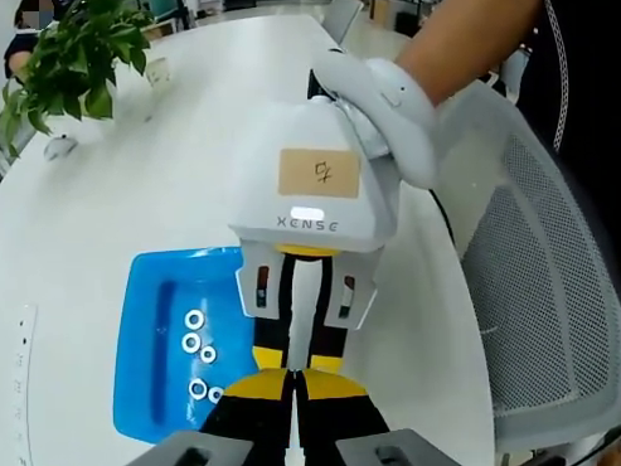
which is deeper point column 280, row 318 or point column 389, row 43
Answer:
point column 389, row 43
Which sits in front relative to the camera, point column 333, row 156 or point column 316, row 295?
Answer:
point column 333, row 156
Let me know the depth of point column 341, row 93.
Answer:
around 8.1 centimetres
Find the depth of point column 372, row 107.
Answer:
around 7.7 centimetres
How far away does point column 238, row 187 sit from the point where this was shot?
Answer:
around 8.5 centimetres
